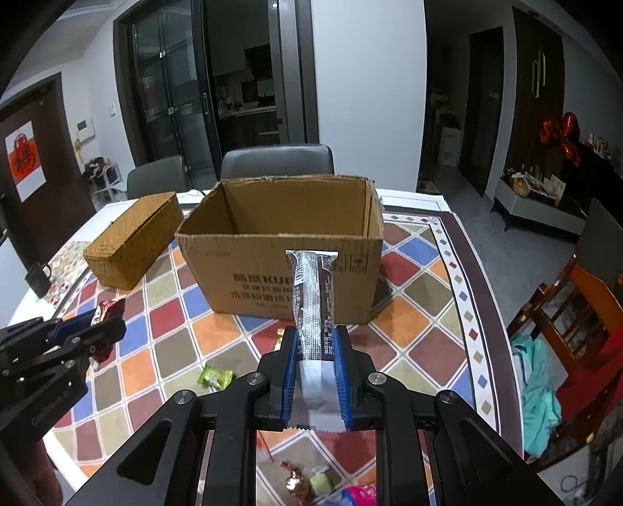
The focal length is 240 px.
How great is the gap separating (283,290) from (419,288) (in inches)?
8.59

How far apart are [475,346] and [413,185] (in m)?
1.273

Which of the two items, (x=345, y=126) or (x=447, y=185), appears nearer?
(x=345, y=126)

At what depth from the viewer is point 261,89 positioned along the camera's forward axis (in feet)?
9.287

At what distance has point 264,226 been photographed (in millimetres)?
394

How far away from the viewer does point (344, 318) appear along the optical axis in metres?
0.310

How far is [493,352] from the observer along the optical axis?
257 millimetres

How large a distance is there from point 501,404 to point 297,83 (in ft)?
5.207

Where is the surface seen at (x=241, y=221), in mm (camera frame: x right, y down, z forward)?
(-126, -79, 391)

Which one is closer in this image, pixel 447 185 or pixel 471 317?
pixel 471 317

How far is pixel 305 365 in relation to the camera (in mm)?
98

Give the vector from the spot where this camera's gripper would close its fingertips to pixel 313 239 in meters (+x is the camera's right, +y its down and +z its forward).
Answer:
(-0.003, -0.063, 0.093)

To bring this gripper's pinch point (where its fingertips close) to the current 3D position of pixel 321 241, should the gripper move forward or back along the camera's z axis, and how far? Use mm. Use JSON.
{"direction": "forward", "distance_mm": 93}

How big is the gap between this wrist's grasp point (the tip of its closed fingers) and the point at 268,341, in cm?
20.0

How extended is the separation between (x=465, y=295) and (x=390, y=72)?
1.198 m

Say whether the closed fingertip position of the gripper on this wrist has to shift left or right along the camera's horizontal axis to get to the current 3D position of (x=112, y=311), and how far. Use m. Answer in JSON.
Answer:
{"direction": "left", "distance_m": 0.147}

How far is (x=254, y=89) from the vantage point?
9.309 ft

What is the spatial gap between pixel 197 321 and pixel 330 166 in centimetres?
54.7

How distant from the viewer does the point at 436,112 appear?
2.632 m

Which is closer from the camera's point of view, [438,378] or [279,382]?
[279,382]

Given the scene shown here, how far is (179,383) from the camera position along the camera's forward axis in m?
0.259

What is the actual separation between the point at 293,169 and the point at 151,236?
442 millimetres

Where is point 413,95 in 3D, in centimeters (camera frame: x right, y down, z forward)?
(52.1, -91.1, 95.2)

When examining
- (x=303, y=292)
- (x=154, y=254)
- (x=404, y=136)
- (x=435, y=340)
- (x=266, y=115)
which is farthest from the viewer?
(x=266, y=115)

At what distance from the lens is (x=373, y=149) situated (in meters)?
1.222

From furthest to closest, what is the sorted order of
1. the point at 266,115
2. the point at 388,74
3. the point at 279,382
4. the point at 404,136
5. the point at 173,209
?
the point at 266,115 > the point at 404,136 > the point at 388,74 > the point at 173,209 > the point at 279,382

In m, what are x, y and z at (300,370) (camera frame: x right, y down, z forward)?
(-0.006, 0.044, 0.096)
